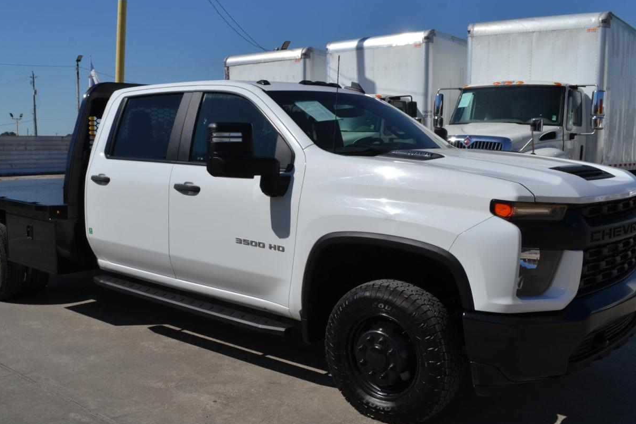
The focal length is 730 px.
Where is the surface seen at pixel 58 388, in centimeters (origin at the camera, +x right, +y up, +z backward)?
(-165, -113, -455)

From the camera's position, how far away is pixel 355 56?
46.9ft

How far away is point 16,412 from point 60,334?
5.49ft

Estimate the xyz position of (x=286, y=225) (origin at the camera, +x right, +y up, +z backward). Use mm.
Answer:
(-192, -81, -4370)

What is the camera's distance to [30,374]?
4827mm

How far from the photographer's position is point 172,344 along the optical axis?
5.57 meters

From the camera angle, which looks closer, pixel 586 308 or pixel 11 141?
pixel 586 308

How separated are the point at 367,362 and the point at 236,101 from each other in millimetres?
2004

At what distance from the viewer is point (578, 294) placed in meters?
3.77

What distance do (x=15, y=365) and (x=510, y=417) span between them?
10.9 feet

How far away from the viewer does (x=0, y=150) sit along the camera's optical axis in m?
33.3

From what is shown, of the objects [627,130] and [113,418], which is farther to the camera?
[627,130]

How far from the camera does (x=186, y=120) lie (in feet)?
16.9

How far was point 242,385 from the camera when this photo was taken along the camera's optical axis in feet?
15.4

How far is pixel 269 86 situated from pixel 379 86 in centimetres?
927

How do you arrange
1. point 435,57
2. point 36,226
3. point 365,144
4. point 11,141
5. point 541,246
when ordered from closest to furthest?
point 541,246 → point 365,144 → point 36,226 → point 435,57 → point 11,141

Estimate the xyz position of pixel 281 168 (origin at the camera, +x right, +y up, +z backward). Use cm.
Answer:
(-22, 27, -444)

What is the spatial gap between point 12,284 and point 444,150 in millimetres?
4246

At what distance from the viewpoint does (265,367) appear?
16.7ft

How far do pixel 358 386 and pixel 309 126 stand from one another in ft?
5.33

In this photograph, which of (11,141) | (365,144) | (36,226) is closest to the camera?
(365,144)

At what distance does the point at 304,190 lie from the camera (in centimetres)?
429
